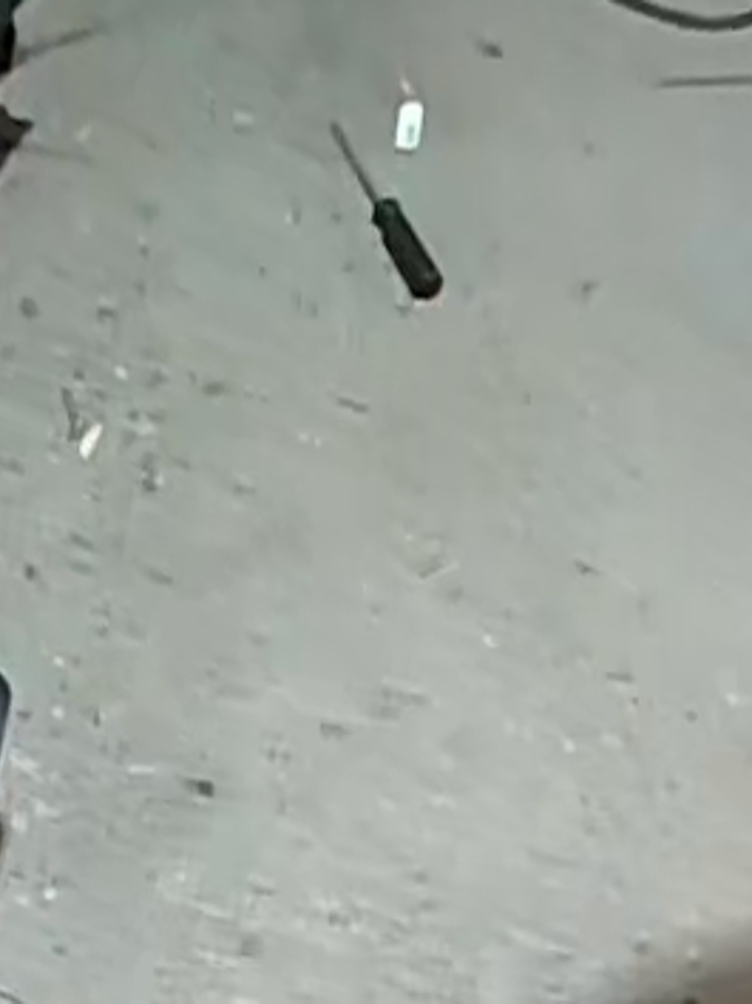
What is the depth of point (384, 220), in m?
0.94
